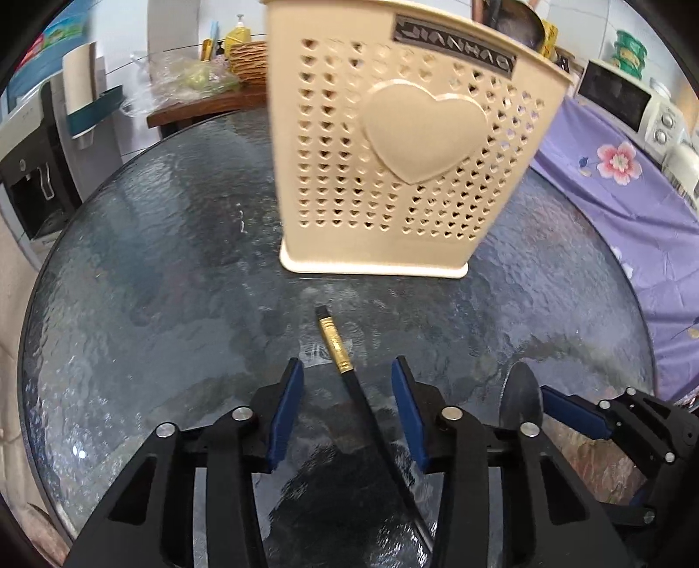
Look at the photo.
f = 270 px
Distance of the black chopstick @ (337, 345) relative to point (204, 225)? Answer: 15 centimetres or so.
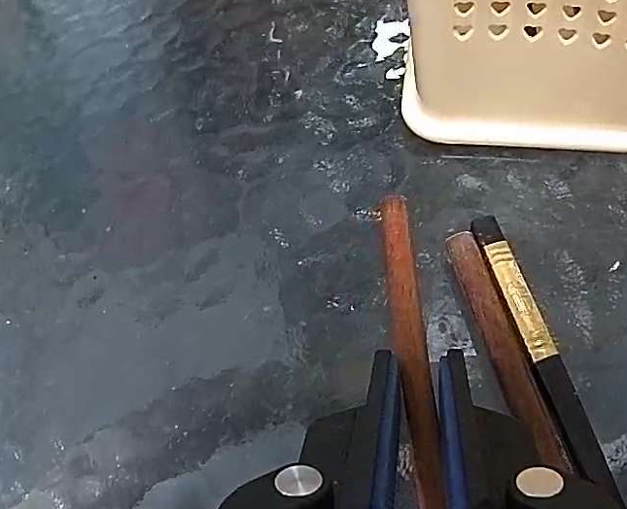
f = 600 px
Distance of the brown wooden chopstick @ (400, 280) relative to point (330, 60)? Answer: 9 centimetres or so.
